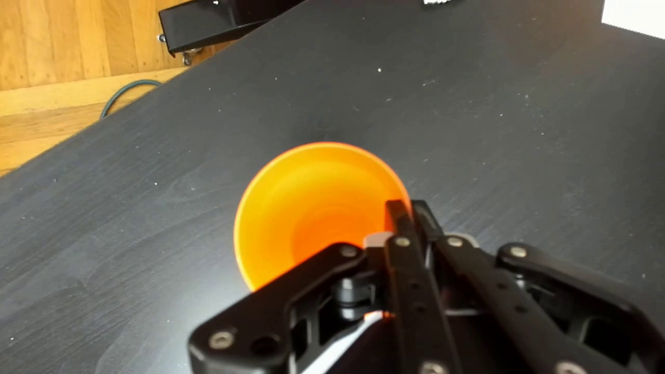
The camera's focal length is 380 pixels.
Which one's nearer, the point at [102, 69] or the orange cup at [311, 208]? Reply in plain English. The orange cup at [311, 208], I think.
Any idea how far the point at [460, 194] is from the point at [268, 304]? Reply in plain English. Just about 26.6 centimeters.
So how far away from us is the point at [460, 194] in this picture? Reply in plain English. 33.0 centimeters, roughly.
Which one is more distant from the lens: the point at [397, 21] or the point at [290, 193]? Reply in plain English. The point at [397, 21], it's more distant.
